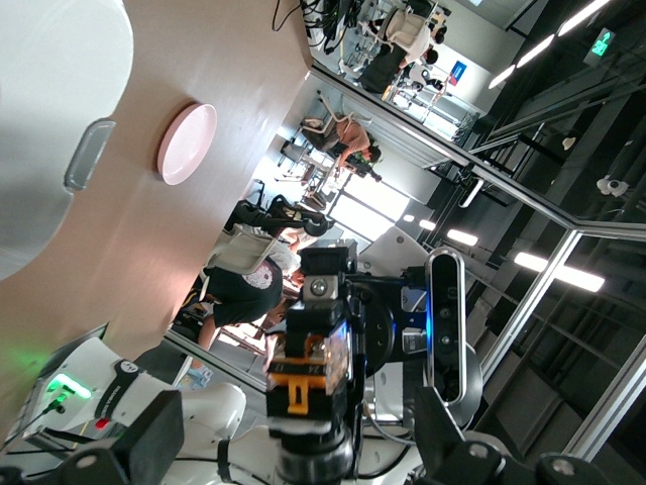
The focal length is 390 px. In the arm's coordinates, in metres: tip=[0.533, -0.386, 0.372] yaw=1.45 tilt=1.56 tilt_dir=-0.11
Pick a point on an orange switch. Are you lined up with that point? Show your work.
Orange switch: pixel (308, 382)
Where the gripper would land, going straight down: (301, 394)
Gap right in the image: about 0.005 m
Gap up in the image: about -0.005 m, ignoring height (the point only appears above the landing spot because of the viewpoint)
Image right, in the arm's axes = (cos(yaw), sin(yaw)) = (cos(1.45), sin(1.45)) = (0.121, 0.993)
Image up, in the arm's axes = (-sin(yaw), cos(yaw)) = (-0.993, 0.121)
Move = gap right * image right + gap up * image up = 0.005 * (0.121, 0.993) + (-0.005) * (-0.993, 0.121) = (0.006, 0.004) m
New position = tip + move = (0.533, -0.386) + (0.006, 0.004) = (0.539, -0.382) m
Distance to move = sqrt(0.006^2 + 0.004^2) = 0.007 m
Lined up (within 0.02 m)? 0.007 < 0.02, so yes
